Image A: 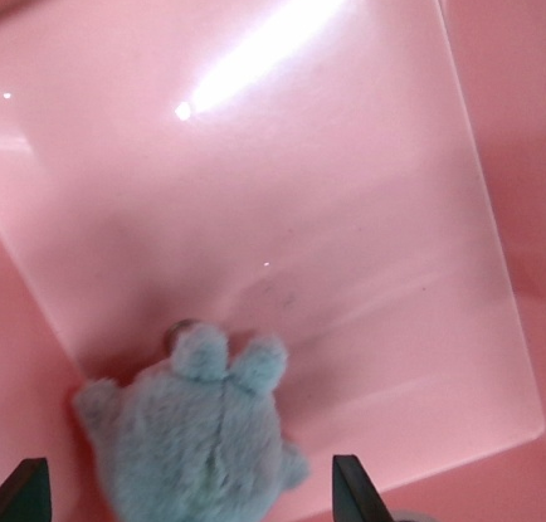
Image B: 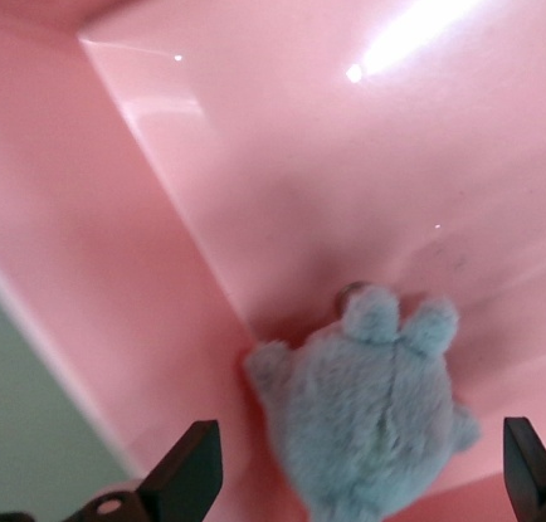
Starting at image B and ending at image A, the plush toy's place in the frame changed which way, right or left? Left
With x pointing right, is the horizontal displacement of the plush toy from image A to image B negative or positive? Positive
